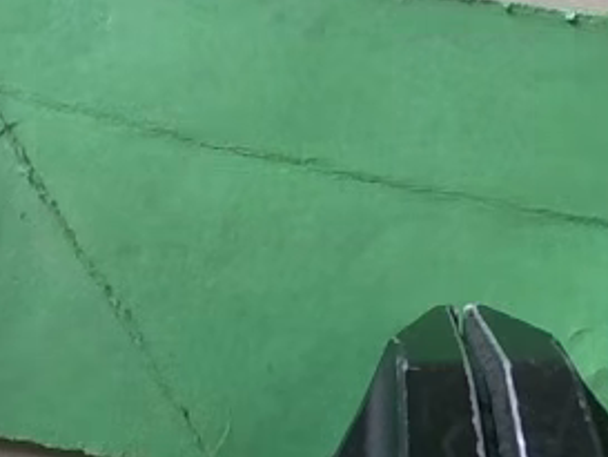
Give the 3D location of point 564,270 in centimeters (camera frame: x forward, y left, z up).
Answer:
(10.5, -3.2, -0.5)

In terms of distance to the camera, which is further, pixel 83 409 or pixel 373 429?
pixel 83 409

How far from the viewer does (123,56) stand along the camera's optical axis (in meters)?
0.120

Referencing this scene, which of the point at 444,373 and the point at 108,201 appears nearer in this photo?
the point at 444,373

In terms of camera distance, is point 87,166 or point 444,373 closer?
point 444,373

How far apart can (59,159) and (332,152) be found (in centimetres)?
3.4

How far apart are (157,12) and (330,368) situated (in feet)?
0.184

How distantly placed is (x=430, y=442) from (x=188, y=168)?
2.25 inches

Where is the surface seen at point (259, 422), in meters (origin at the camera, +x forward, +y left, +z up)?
(0.098, 0.005, -0.022)

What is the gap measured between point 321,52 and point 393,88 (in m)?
0.011

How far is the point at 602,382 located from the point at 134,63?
0.237 ft

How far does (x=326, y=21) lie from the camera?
122 mm

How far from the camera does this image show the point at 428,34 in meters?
0.120

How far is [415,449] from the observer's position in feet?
0.214

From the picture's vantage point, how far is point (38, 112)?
0.379ft

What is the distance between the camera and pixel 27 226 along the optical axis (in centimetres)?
10.9

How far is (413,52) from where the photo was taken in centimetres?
11.9

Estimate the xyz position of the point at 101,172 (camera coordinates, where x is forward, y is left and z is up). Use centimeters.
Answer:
(11.2, 2.5, 0.7)

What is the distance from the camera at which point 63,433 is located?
98 millimetres

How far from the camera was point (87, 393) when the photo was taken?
0.328 feet

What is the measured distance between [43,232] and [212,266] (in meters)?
0.021
